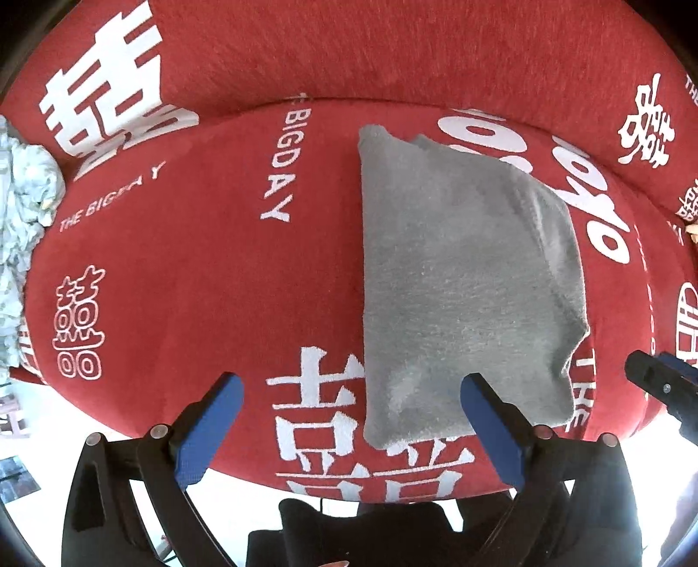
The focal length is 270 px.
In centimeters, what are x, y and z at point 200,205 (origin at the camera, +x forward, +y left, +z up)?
(28.9, 19.0, 11.5)

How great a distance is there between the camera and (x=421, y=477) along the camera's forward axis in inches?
9.27

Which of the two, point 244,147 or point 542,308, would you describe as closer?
point 542,308

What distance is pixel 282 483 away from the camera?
0.25m

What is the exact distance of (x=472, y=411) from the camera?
10.0 centimetres

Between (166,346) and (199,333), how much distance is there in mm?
57

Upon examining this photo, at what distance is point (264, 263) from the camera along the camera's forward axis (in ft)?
0.87

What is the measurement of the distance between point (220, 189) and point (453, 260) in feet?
0.92

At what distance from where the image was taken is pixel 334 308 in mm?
251

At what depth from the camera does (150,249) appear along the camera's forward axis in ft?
0.92

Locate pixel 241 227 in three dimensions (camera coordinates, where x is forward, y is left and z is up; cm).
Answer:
(27.6, 12.2, 7.6)

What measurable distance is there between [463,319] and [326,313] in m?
0.12

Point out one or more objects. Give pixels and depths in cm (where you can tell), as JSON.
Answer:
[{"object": "red sofa cover", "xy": [196, 279], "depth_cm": 27.2}, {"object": "crumpled pale patterned cloth", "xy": [22, 209]}, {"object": "folded grey fleece garment", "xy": [462, 279], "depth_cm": 19.9}]

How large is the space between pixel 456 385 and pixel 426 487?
154 millimetres

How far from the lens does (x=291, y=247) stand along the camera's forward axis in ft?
0.87

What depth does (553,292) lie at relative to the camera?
19.7cm

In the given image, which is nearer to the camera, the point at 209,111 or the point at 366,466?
the point at 366,466
